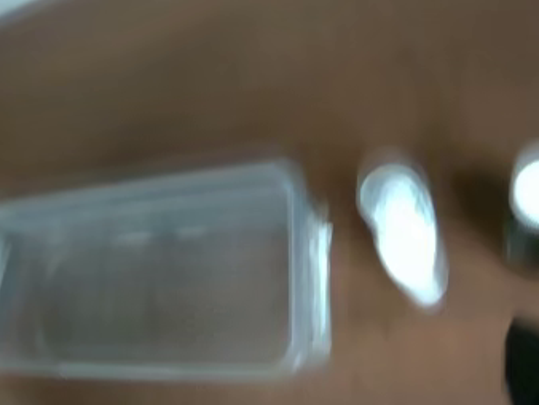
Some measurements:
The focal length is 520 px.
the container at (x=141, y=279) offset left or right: 6.9 cm left
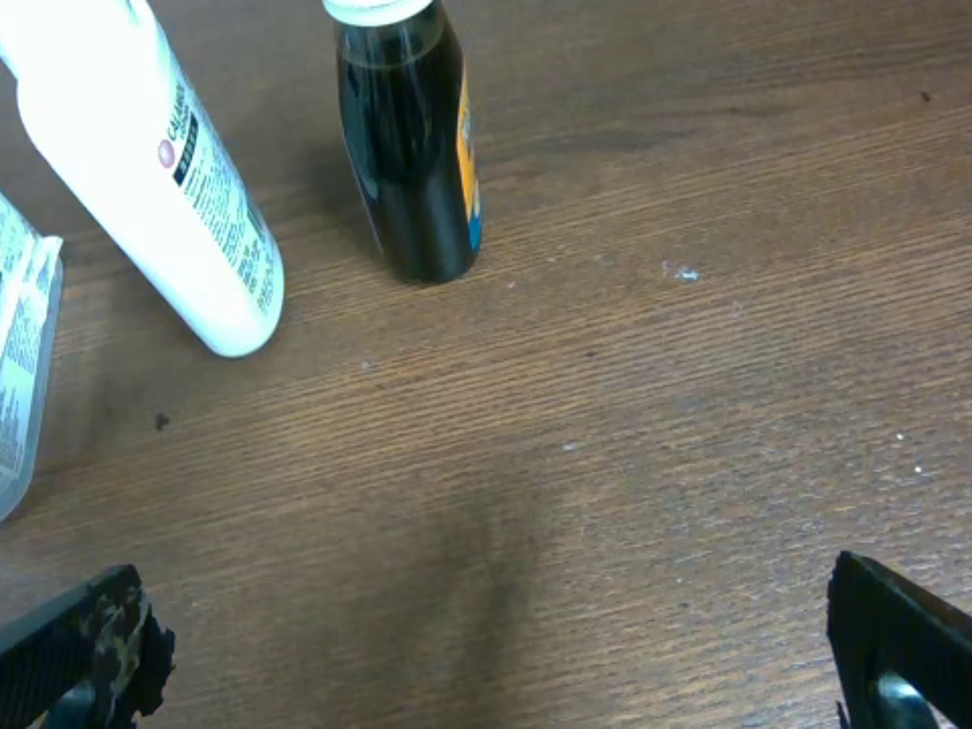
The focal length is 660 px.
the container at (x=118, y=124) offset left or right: 7.7 cm left
